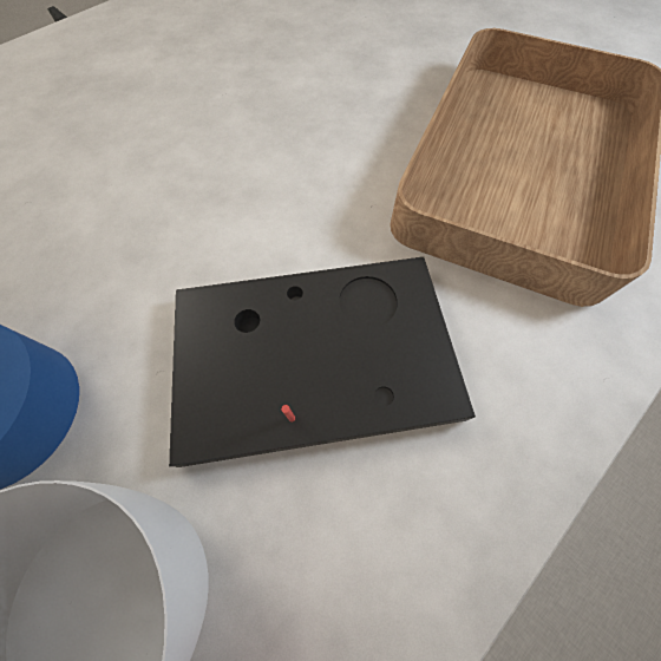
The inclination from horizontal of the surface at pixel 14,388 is 0°.
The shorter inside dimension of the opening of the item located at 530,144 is 20.0 centimeters.
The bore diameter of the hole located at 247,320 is 2.1 centimeters.
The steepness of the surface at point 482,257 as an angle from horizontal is 90°.
